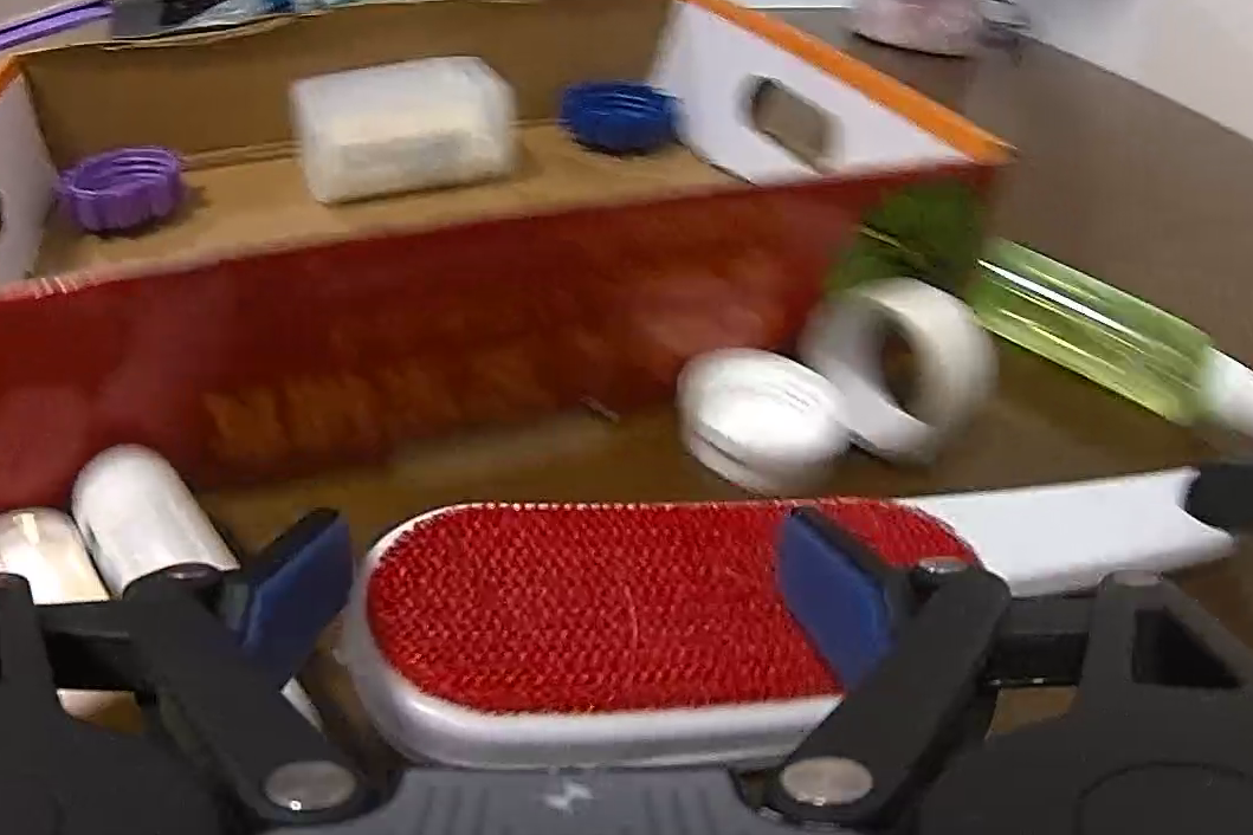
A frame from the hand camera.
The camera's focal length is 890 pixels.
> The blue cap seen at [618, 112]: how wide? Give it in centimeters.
5.6 centimeters or so.
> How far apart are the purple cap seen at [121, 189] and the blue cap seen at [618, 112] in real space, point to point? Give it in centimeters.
Roughly 22.5 centimeters in a straight line.
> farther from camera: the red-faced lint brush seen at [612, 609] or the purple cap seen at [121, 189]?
The purple cap sits farther back.
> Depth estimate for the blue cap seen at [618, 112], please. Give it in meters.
Around 0.409 meters.
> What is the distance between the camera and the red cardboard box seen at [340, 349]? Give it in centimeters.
20.1 centimeters or so.
